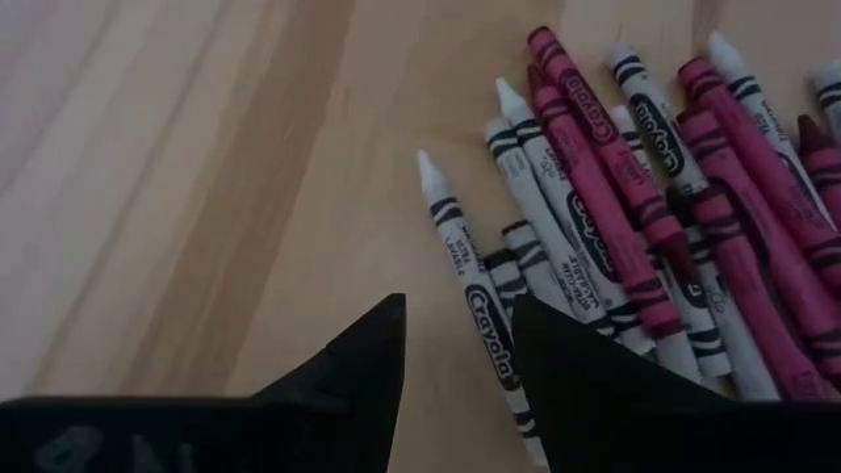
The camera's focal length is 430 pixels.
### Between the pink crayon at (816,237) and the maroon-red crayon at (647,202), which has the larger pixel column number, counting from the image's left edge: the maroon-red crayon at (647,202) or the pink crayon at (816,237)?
The pink crayon

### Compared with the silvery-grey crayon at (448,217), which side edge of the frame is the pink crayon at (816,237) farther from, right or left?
Left

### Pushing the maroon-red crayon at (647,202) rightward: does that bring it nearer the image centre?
No

